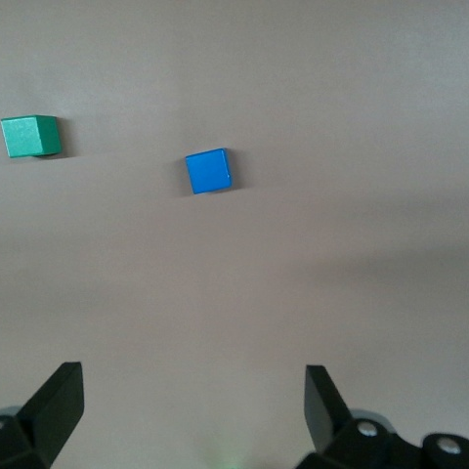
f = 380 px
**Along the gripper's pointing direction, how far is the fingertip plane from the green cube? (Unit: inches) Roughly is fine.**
13

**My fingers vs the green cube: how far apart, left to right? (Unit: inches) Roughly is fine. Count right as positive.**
-9

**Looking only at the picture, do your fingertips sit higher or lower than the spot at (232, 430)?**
higher

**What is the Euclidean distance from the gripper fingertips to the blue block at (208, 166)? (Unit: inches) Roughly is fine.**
14

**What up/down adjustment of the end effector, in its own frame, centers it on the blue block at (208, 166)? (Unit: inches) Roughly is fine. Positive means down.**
-4

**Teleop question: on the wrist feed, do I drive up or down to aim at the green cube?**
up

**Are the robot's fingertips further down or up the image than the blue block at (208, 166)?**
down

